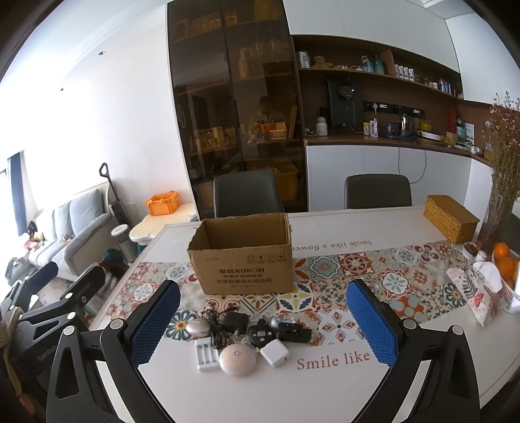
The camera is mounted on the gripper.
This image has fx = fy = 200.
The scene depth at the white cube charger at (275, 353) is 310 millimeters.
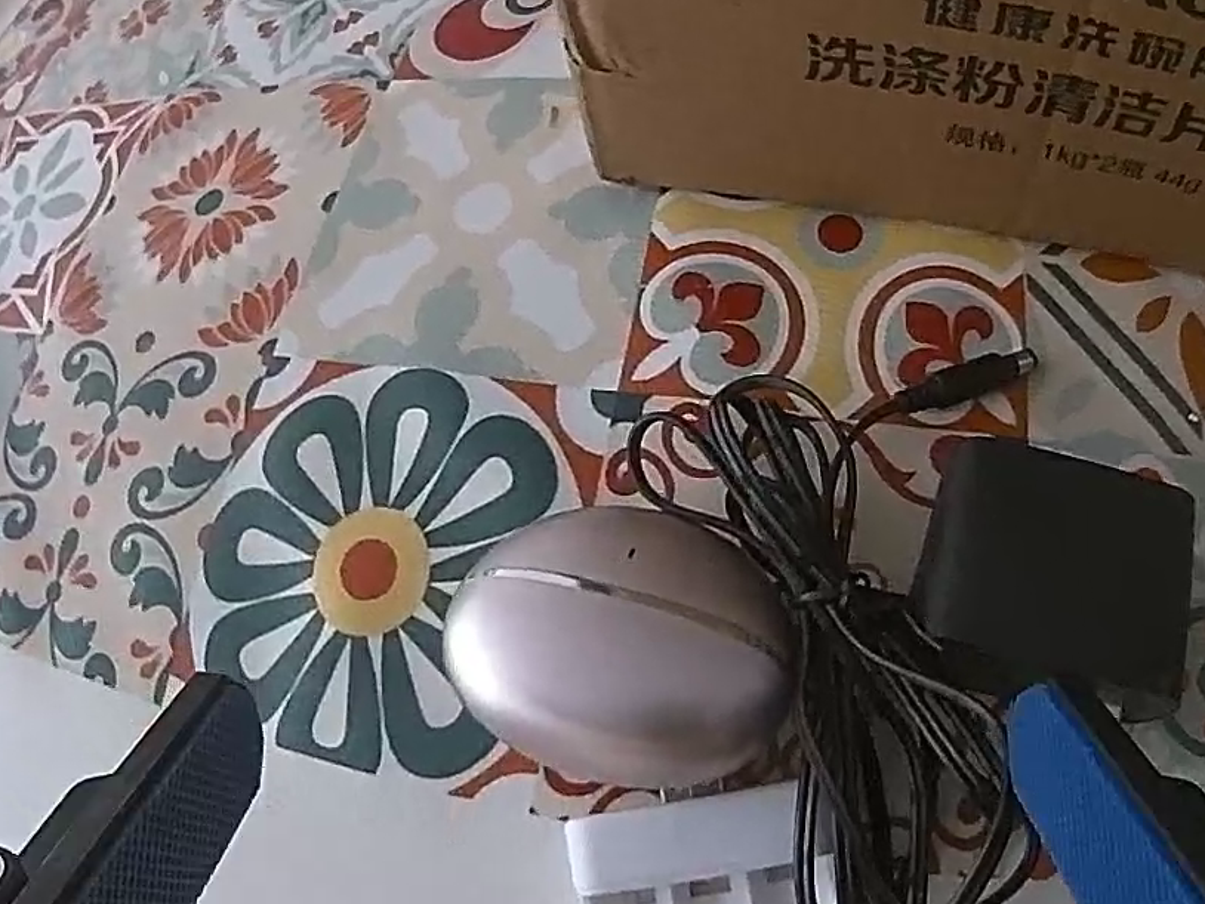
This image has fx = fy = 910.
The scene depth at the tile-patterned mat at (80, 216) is 256 millimeters.
